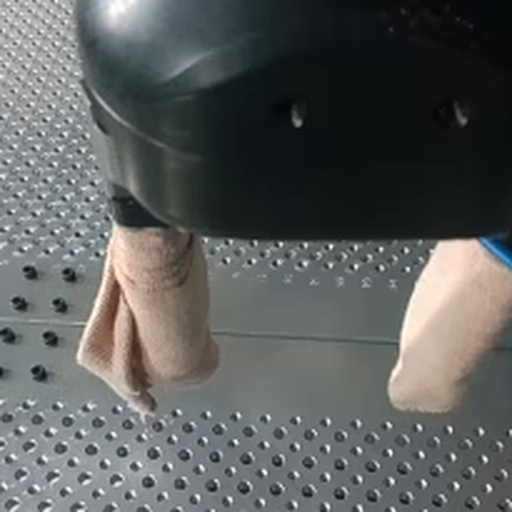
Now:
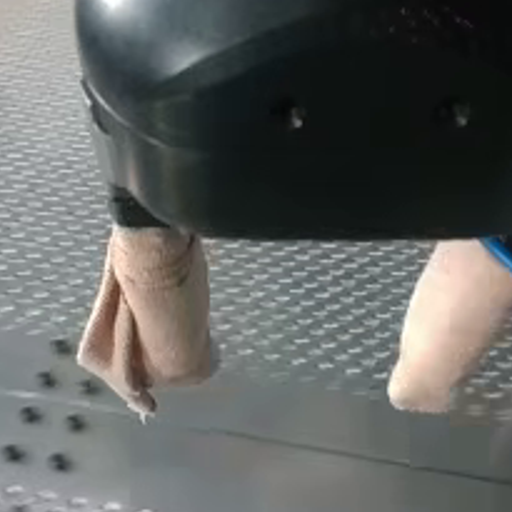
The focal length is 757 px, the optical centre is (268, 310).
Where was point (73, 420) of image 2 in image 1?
[49, 336]
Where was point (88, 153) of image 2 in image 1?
[40, 91]
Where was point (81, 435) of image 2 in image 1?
[57, 348]
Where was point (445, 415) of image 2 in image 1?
hidden
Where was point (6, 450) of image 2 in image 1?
out of view
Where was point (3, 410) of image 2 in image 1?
out of view
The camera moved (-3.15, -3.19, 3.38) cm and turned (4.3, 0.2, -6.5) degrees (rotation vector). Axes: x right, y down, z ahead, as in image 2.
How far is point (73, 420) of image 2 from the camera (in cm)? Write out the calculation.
In image 1: (49, 336)
Lens distortion: small
Without the rotation = (49, 336) rotated by (-4.3, -0.2, 6.5) degrees = (40, 368)
Disparity in y = 368 - 420 = -52 px
Pixels from centre = 368 - 310 = 58 px
Depth = (focal length * move down - pixels from centre * move ahead) / disparity = (757 * (-3.19) - 58 * 3.38) / (-52) = (-2414.83 - 196.04) / (-52) = -2610.87 / (-52) = 50.2 cm
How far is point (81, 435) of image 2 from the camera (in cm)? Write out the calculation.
In image 1: (57, 348)
Lens distortion: small
Without the rotation = (57, 348) rotated by (-4.3, -0.2, 6.5) degrees = (47, 381)
Disparity in y = 381 - 435 = -54 px
Pixels from centre = 381 - 310 = 71 px
Depth = (focal length * move down - pixels from centre * move ahead) / disparity = (757 * (-3.19) - 71 * 3.38) / (-54) = (-2414.83 - 239.98) / (-54) = -2654.81 / (-54) = 49.2 cm
